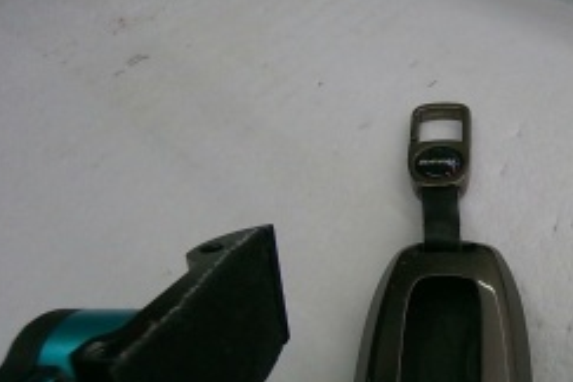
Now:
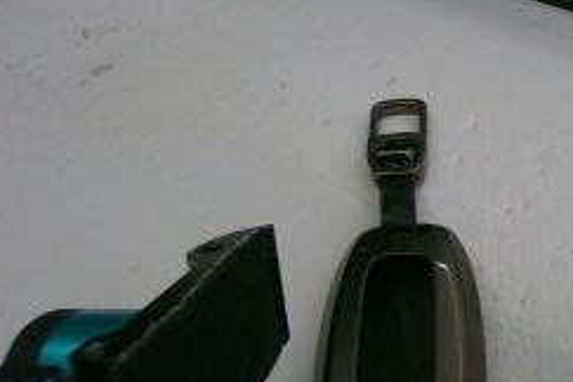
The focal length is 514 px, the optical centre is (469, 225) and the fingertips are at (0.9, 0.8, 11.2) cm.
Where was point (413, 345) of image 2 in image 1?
[457, 373]
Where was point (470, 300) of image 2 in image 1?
[517, 326]
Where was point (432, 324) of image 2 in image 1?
[477, 351]
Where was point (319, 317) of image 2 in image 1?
[358, 335]
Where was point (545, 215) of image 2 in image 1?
out of view
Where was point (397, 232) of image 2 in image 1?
[441, 250]
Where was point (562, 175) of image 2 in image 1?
out of view
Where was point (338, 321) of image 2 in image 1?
[379, 344]
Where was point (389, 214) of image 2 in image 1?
[432, 230]
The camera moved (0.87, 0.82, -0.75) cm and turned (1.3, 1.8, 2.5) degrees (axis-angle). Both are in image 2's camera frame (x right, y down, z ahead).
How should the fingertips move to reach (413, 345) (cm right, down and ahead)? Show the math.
In image 1: (457, 373)
Lens distortion: small
Without the rotation = (457, 373) rotated by (-1.3, -1.8, -2.5) degrees = (447, 387)
Parallax in y = 387 - 345 = 42 px
Pixels from centre = 387 - 225 = 162 px
Depth = (focal length · move down - pixels from centre · move ahead) / parallax = (514 · 0.82 - 162 · (-0.75)) / 42 = (421.48 - (-121.5)) / 42 = 542.98 / 42 = 12.9 cm
Right of the camera = (x - centre x) · depth / focal length = (413 - 469) · 12.9 / 514 = -1.4 cm
Down from the camera = (y - centre y) · depth / focal length = (345 - 225) · 12.9 / 514 = 3.0 cm
From the fingertips = (right, down, depth) - fingertips = (-1.4, 3.0, 12.9) - (0.9, 0.8, 11.2) = (-2.3, 2.2, 1.7) cm
Between the fingers? no
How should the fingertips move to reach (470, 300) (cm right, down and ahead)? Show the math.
In image 1: (517, 326)
Lens distortion: small
Without the rotation = (517, 326) rotated by (-1.3, -1.8, -2.5) degrees = (506, 336)
Parallax in x = 506 - 470 = 36 px
Pixels from centre = 506 - 469 = 37 px
Depth = (focal length · move right - pixels from centre · move ahead) / parallax = (514 · 0.87 - 37 · (-0.75)) / 36 = (447.18 - (-27.75)) / 36 = 474.93 / 36 = 13.2 cm
Right of the camera = (x - centre x) · depth / focal length = (470 - 469) · 13.2 / 514 = 0.0 cm
Down from the camera = (y - centre y) · depth / focal length = (300 - 225) · 13.2 / 514 = 1.9 cm
From the fingertips = (right, down, depth) - fingertips = (0.0, 1.9, 13.2) - (0.9, 0.8, 11.2) = (-0.9, 1.1, 2.0) cm
Between the fingers? no
